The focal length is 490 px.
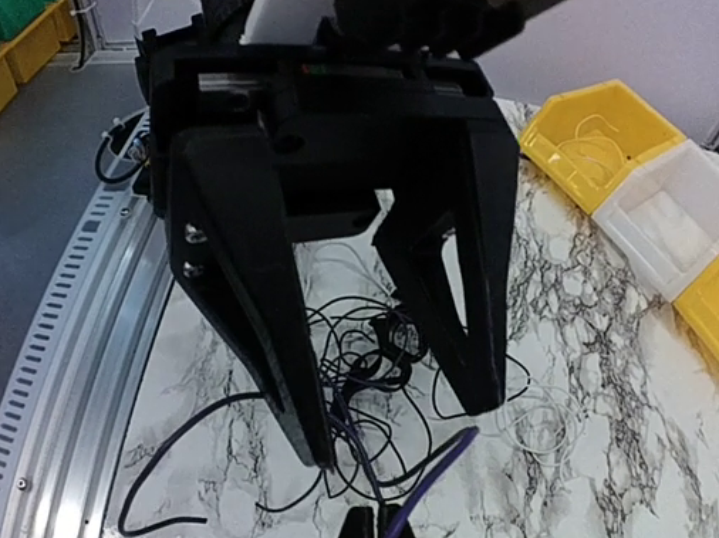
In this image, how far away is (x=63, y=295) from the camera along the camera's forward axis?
39.7 cm

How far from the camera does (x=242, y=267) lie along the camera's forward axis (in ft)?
0.327

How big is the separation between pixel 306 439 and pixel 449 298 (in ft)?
0.231

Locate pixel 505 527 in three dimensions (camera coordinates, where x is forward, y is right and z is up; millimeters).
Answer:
(310, 105, -187)

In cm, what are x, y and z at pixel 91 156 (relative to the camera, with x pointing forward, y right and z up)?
(50.2, -31.1, 13.1)

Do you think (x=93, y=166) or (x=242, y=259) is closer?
(x=242, y=259)

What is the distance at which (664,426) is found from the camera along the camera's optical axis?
1.176 ft

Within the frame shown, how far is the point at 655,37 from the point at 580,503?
614 millimetres

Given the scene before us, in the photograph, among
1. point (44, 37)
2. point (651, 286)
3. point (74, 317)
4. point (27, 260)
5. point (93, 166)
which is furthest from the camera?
point (44, 37)

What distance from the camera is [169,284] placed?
0.412m

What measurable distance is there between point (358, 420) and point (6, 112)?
0.638 m

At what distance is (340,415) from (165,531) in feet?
0.514

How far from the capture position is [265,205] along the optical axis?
102 millimetres

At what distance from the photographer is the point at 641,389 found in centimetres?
37.8

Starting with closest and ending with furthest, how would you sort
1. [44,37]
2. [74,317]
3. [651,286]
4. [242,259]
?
[242,259] < [74,317] < [651,286] < [44,37]

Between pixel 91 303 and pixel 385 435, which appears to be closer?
pixel 385 435

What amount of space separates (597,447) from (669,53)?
573mm

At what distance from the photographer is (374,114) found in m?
0.117

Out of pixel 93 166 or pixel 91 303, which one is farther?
pixel 93 166

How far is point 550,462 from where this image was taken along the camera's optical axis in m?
0.340

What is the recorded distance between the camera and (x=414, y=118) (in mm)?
123

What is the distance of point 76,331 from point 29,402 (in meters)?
0.076

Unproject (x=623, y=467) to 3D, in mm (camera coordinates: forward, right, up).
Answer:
(337, 215, -162)
